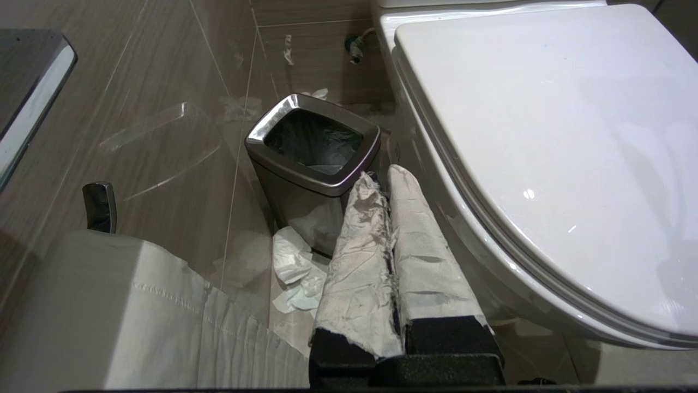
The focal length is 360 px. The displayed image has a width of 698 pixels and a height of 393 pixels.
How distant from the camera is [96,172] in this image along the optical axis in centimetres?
29.7

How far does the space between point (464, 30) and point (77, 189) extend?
57.5 centimetres

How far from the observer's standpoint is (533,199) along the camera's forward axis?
15.56 inches

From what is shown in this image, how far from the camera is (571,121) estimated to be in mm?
453

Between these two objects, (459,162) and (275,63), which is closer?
(459,162)

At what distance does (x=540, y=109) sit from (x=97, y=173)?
1.661 feet

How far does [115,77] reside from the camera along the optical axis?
33.2 centimetres

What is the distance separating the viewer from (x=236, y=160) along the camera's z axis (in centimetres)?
69.3

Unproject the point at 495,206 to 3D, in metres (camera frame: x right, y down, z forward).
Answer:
(0.161, 0.003, 0.394)

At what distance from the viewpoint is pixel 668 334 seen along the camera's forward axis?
1.035 ft

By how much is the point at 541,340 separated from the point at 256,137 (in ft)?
2.344

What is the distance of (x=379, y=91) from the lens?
1.140 metres

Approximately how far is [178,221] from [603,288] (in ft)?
1.552

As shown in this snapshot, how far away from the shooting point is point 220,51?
659 millimetres

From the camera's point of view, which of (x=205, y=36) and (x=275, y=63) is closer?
(x=205, y=36)

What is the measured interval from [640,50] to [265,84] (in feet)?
2.743

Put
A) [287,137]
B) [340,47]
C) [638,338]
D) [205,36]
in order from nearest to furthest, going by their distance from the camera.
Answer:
1. [638,338]
2. [205,36]
3. [287,137]
4. [340,47]

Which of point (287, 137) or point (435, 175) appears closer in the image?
point (435, 175)

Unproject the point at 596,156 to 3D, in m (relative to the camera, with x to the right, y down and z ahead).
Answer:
(0.295, -0.057, 0.422)

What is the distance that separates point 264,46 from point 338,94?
10.66 inches

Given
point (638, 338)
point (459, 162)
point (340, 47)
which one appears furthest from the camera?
point (340, 47)

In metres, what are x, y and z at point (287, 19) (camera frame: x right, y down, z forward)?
(-0.171, -0.495, 0.944)

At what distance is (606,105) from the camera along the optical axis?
466 millimetres
